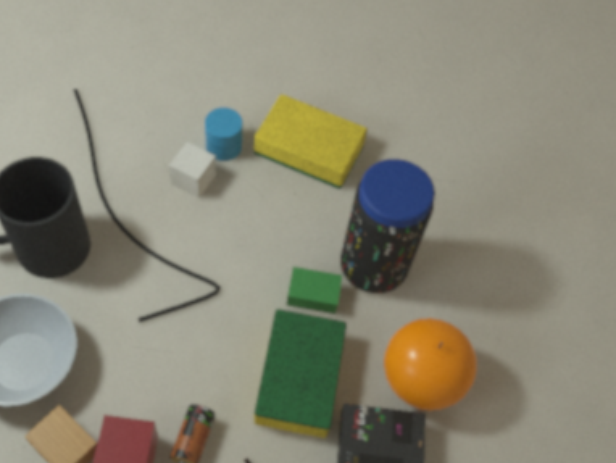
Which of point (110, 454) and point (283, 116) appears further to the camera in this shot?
point (283, 116)

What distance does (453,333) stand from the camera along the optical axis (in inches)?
28.82

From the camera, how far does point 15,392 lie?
0.736 metres

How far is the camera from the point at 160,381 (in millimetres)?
760

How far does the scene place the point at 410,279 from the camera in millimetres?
837

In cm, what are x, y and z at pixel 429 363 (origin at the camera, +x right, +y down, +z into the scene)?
(10.5, 11.4, 71.2)

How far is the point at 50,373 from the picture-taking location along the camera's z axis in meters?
0.750

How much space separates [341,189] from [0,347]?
0.378 metres

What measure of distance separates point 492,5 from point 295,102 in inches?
12.37

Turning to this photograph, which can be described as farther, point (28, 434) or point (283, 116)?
point (283, 116)

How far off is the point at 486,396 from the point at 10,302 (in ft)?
1.483

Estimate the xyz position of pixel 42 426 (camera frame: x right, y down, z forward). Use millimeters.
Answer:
(-229, 169, 703)

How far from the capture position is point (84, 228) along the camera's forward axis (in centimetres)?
79.2

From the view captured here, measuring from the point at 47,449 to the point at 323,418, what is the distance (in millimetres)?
238

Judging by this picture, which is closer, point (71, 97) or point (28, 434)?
point (28, 434)

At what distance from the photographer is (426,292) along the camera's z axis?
83.1 centimetres

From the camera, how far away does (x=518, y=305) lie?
832 mm
